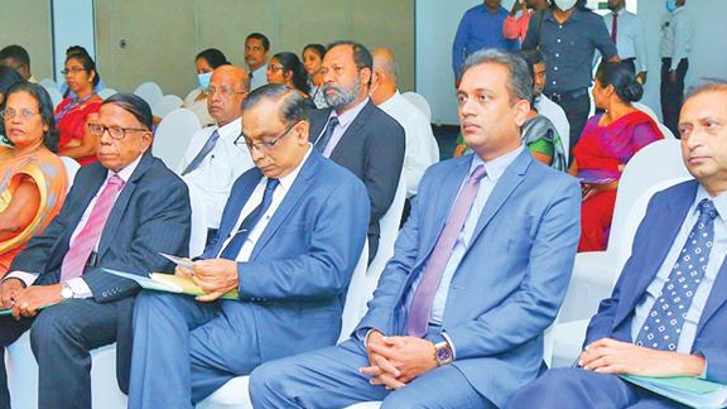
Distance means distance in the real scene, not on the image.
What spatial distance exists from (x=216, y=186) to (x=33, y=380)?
4.14 feet

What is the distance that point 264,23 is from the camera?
1208 centimetres

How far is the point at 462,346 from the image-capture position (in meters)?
2.70

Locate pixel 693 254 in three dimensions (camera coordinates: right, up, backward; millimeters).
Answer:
(718, -109, -2523)

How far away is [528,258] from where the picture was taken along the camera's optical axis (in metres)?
2.82

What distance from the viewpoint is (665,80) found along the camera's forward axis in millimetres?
11667

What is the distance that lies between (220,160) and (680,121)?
2.41 meters

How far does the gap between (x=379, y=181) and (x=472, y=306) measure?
133 centimetres

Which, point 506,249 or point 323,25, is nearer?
point 506,249

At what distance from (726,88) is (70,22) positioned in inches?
341

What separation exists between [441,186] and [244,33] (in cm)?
915

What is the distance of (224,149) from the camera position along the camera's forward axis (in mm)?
4631

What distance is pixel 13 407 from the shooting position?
12.0ft

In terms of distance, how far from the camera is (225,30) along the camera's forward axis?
38.4 feet

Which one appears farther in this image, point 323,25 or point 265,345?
point 323,25

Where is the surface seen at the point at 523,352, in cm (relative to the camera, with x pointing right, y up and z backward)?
(38, -36, -278)

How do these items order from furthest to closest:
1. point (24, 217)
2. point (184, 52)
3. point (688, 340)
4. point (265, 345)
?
point (184, 52) > point (24, 217) > point (265, 345) > point (688, 340)

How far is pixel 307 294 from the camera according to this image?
3161 millimetres

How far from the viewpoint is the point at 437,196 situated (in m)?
3.02

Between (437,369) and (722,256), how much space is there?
2.26 ft

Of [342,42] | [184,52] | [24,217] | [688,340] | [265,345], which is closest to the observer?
[688,340]

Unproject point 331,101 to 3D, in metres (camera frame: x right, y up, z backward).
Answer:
(-0.12, 0.40, -4.47)

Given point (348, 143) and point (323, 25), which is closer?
point (348, 143)
